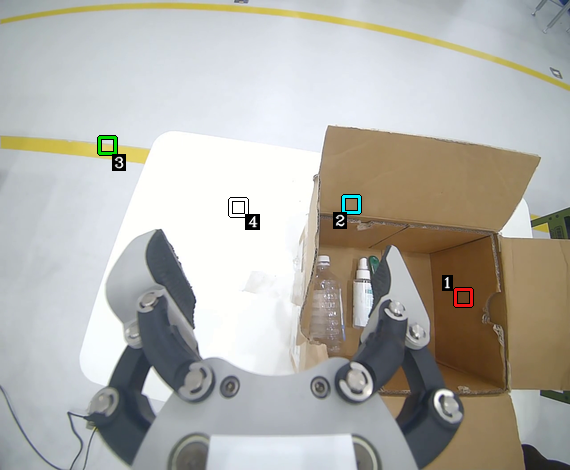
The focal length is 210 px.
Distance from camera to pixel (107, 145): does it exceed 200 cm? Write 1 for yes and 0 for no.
0
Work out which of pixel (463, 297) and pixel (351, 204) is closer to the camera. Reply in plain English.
Pixel (351, 204).
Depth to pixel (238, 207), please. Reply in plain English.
Pixel (238, 207) sits about 49.0 cm away.
